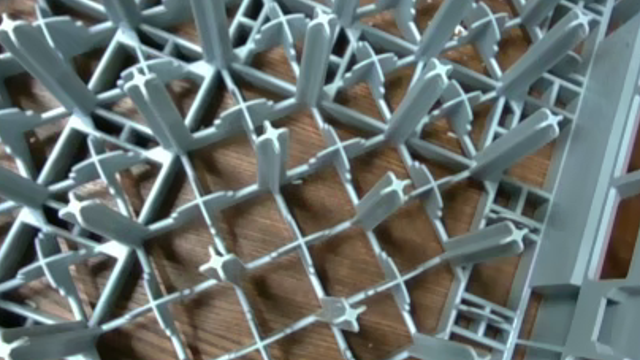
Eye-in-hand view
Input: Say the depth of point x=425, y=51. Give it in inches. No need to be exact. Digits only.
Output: 11
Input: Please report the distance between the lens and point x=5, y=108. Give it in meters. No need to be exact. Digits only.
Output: 0.27
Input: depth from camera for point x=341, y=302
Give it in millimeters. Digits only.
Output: 189
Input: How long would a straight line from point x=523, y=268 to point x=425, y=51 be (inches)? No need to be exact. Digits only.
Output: 5
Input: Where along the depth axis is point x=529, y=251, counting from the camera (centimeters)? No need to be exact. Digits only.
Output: 28
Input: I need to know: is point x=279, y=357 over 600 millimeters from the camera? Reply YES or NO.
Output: NO
